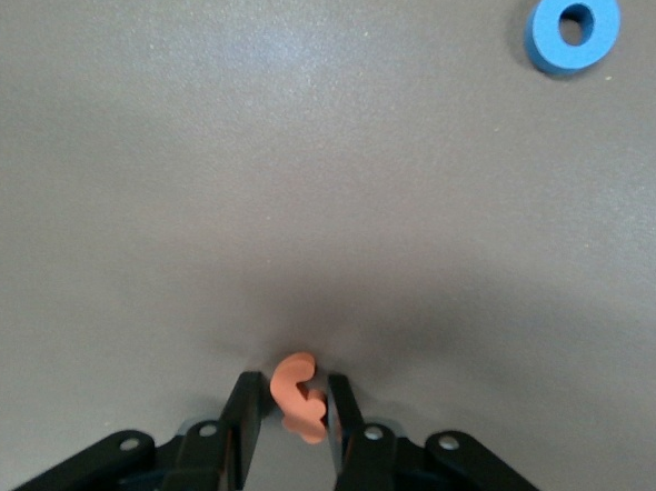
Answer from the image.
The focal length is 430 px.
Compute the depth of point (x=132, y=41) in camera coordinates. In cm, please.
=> 14.2 centimetres.
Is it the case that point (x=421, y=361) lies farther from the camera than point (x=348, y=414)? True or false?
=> True.
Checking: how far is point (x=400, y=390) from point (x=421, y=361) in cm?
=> 1.3 centimetres.
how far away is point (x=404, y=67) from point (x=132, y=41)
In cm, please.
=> 9.0 centimetres.
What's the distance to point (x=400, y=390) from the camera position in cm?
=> 15.5 centimetres.
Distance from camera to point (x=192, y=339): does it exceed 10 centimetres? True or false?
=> True.
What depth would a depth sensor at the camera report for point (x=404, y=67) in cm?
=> 13.9 centimetres.
